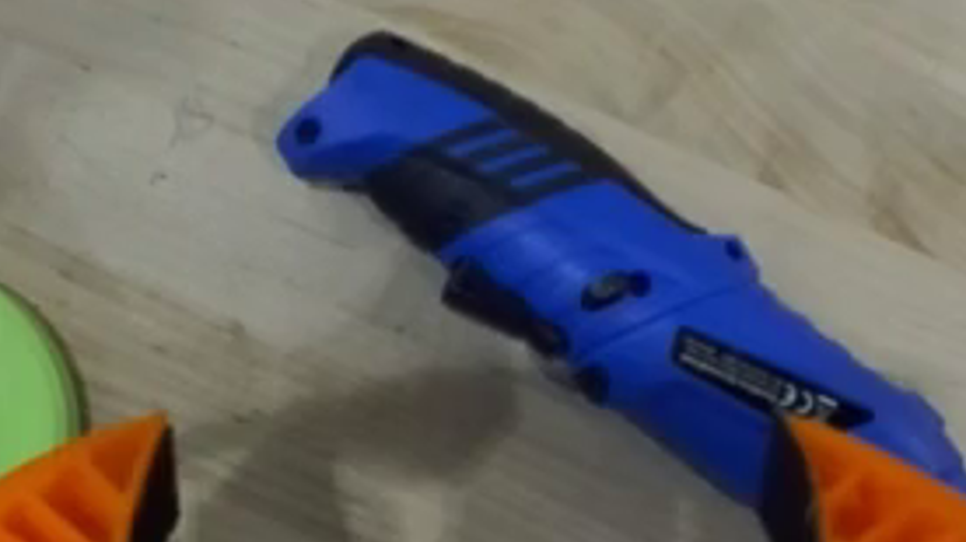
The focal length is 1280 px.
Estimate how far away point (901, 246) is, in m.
0.35
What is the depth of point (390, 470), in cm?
33.9
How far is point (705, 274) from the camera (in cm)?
31.0
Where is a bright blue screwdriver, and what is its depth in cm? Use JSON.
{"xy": [635, 319], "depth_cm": 30.6}
